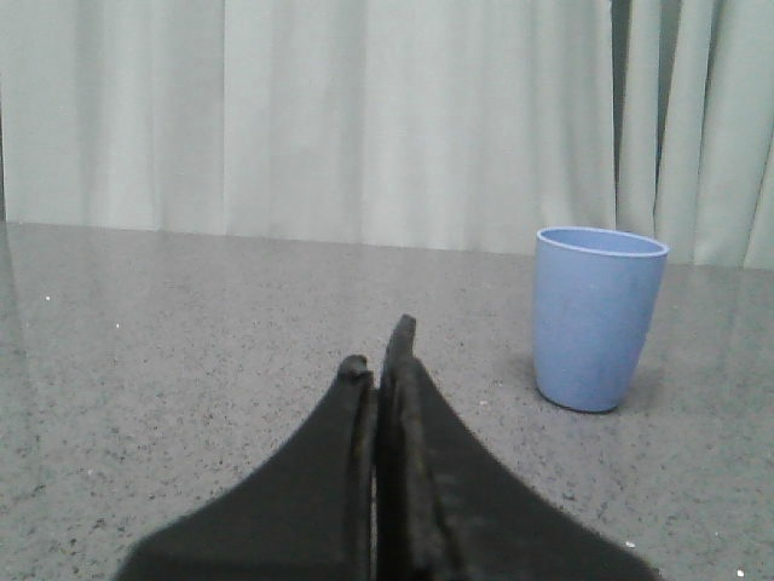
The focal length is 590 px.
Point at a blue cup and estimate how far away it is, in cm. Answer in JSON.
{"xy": [598, 277], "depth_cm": 34.4}
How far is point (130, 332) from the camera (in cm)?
46.2
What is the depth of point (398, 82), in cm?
75.1
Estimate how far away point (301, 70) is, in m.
0.742
